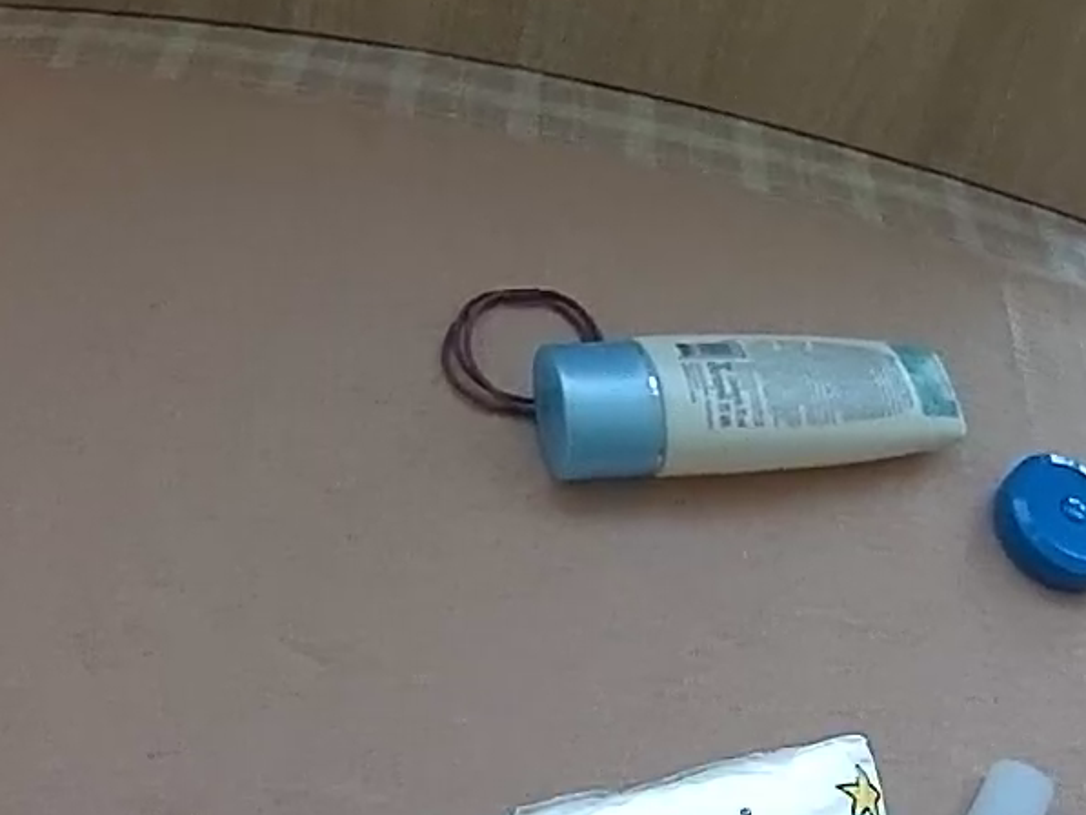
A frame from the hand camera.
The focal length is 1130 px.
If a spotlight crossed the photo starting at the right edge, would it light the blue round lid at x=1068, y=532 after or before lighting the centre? before
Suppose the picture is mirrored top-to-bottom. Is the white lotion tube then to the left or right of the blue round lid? left
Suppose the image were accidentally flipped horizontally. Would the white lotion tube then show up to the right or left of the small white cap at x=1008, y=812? right
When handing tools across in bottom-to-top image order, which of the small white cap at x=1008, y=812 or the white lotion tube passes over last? the white lotion tube
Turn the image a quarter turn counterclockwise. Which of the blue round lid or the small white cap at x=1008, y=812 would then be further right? the small white cap
